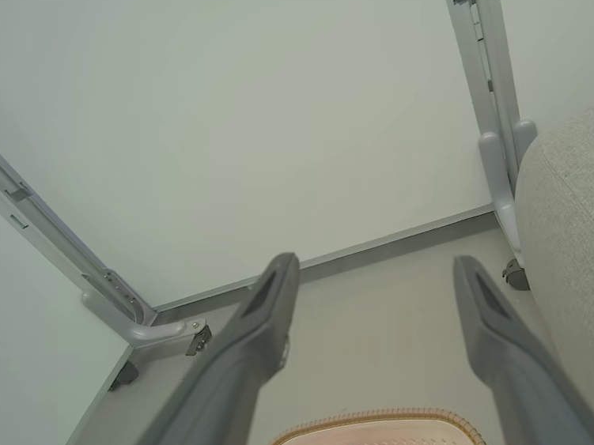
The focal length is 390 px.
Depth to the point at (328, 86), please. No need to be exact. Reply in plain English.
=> I'd say 0.76 meters.
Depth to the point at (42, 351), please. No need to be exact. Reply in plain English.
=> I'd say 0.89 meters.
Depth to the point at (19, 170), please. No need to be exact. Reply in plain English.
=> I'd say 1.01 meters.
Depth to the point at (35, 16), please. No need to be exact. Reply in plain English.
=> I'd say 0.80 meters.
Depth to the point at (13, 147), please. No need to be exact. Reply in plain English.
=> I'd say 0.98 meters.
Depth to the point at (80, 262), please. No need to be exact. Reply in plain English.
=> I'd say 1.09 meters.
